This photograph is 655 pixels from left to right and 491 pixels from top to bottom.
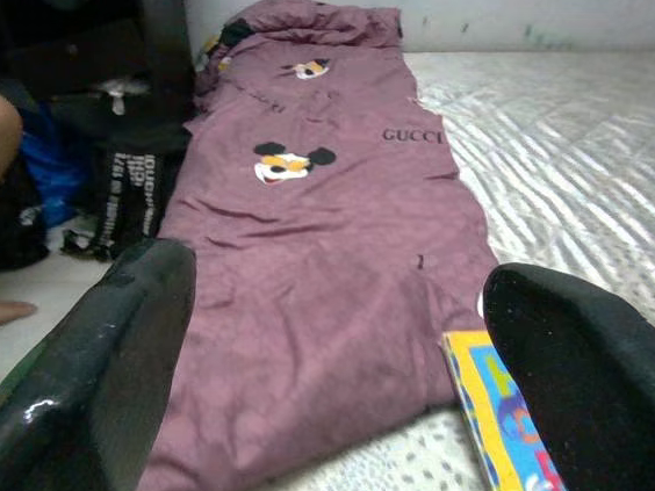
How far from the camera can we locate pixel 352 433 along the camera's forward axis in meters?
0.339

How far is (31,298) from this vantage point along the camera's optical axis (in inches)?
40.69

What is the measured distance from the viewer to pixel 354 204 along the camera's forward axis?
0.632 metres

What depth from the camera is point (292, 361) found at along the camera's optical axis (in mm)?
344

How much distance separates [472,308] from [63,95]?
0.981 metres

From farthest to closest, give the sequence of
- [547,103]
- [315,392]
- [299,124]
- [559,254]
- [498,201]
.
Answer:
[547,103], [299,124], [498,201], [559,254], [315,392]

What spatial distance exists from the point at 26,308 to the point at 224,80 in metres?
0.659

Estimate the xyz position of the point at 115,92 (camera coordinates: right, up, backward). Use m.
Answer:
(-0.470, 0.340, -1.024)

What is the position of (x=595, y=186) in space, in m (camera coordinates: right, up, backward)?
(0.395, 0.088, -0.704)

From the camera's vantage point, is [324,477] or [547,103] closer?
[324,477]

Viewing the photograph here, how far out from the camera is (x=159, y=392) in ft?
0.267

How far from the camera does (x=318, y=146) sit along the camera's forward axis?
30.60 inches

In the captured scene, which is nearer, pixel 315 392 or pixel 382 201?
pixel 315 392

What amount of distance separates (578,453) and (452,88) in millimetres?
1096

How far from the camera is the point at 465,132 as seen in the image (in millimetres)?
865

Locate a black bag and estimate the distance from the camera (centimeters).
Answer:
(124, 195), 105.8 centimeters

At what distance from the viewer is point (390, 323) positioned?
0.377m
